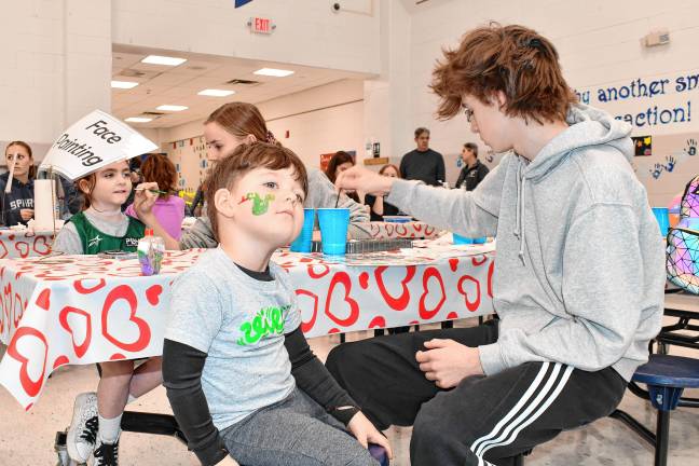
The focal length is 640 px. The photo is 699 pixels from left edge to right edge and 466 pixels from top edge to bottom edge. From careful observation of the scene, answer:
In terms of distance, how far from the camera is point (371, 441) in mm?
1217

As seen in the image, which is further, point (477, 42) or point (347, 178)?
point (347, 178)

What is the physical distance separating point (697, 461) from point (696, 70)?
4.72 meters

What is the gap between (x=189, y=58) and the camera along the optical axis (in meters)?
8.45

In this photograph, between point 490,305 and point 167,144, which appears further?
point 167,144

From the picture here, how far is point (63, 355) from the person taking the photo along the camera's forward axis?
4.24ft

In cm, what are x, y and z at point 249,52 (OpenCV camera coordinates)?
(-130, -236, 838)

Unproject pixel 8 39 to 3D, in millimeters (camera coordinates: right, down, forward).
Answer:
(-3637, -2063, 6844)

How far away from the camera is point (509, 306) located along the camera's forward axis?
140 cm

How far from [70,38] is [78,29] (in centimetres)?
13

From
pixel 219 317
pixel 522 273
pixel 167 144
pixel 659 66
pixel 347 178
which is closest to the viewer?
pixel 219 317

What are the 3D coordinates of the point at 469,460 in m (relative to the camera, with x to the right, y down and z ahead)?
(0.21, 0.40, 1.12)

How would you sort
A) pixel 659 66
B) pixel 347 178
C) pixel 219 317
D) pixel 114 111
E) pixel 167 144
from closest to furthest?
pixel 219 317
pixel 347 178
pixel 659 66
pixel 114 111
pixel 167 144

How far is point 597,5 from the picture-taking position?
22.3 feet

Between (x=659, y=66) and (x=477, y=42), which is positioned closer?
(x=477, y=42)

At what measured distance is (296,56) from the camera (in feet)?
28.6

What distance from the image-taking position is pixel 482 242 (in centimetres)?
222

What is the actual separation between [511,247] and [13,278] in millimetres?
1120

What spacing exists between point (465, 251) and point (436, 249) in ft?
0.31

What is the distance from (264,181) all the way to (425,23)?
27.9ft

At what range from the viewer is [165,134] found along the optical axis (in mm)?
17656

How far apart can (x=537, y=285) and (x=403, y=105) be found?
27.6 feet

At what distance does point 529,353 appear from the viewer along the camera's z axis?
47.6 inches
